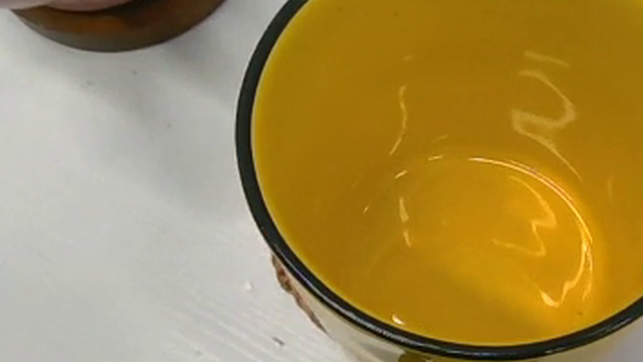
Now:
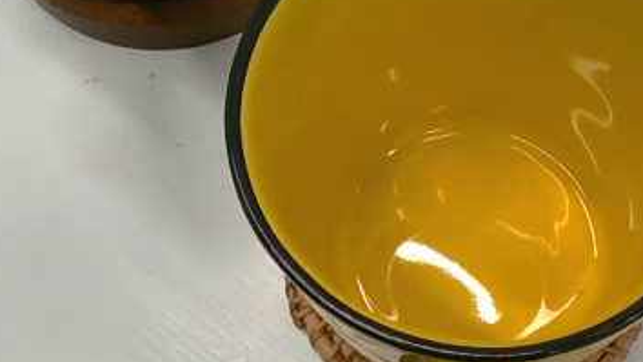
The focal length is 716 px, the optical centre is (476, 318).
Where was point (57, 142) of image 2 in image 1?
[69, 140]
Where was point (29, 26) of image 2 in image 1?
[28, 49]
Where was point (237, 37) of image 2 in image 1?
[198, 27]
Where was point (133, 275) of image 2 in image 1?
[150, 236]
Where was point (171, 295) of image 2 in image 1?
[183, 246]
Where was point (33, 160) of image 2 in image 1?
[53, 158]
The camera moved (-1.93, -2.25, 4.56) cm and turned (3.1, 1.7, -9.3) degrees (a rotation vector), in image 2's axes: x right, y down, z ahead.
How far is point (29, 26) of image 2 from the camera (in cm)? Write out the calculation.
Same point in image 1: (28, 49)
Lens distortion: too large to triangulate
Depth ≈ 22.4 cm
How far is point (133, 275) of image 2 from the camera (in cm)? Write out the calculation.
Same point in image 1: (150, 236)
Lens distortion: small
Corrected for the turn = (150, 236) rotated by (-3.1, -1.7, 9.3) degrees = (141, 220)
Disparity in y = 220 − 275 = -55 px
Pixels from centre = 220 − 318 = -98 px
Depth = (focal length × move down − pixels from centre × move ahead) / disparity = (716 × (-2.25) − (-98) × 4.56) / (-55) = (-1611 − (-446.88)) / (-55) = -1164.12 / (-55) = 21.2 cm
